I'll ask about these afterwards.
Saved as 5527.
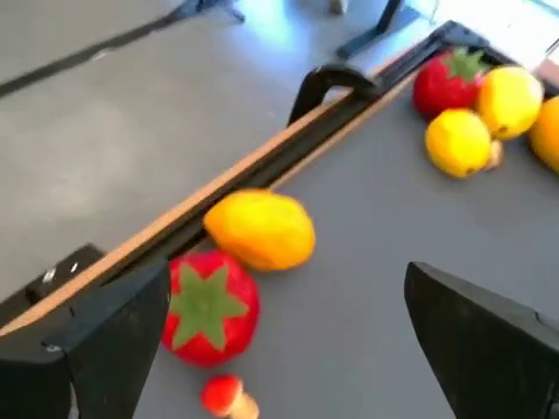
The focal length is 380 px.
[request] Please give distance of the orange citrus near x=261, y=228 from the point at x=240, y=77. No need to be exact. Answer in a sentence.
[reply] I'd say 161 cm.
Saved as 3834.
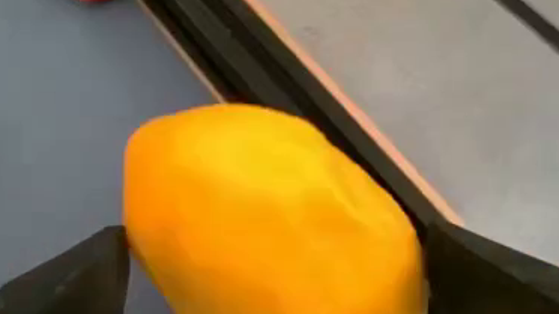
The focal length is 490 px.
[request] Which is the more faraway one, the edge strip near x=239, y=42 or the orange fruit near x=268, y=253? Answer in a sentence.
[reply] That would be the edge strip.
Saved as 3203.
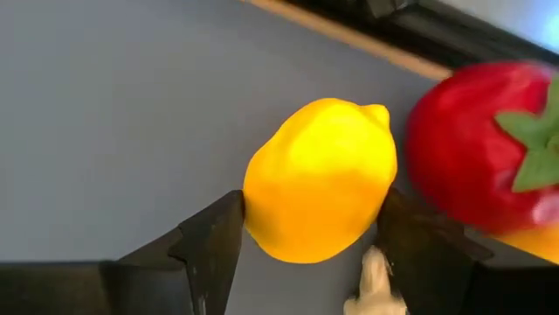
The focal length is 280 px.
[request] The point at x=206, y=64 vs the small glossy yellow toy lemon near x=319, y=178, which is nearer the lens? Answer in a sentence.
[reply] That's the small glossy yellow toy lemon near x=319, y=178.
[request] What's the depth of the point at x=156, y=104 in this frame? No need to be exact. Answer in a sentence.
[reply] The camera is 13 cm from the point at x=156, y=104.
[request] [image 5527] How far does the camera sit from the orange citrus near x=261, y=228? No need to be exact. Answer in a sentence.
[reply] It's roughly 26 cm from the lens.
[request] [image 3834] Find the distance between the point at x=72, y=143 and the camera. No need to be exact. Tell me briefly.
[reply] 15 cm from the camera.
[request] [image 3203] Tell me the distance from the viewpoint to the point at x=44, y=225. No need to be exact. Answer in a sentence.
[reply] I'd estimate 12 cm.
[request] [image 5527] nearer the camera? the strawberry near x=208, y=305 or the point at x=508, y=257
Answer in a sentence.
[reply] The strawberry near x=208, y=305 is nearer.
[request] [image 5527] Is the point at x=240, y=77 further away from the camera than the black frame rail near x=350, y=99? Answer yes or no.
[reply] yes
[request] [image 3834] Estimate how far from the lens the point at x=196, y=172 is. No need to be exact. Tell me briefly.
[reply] Estimated at 9 cm.
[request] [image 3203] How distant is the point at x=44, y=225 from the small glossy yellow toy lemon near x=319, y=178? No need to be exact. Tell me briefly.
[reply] Roughly 12 cm.
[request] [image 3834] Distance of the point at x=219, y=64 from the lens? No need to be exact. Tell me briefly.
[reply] Depth: 16 cm.
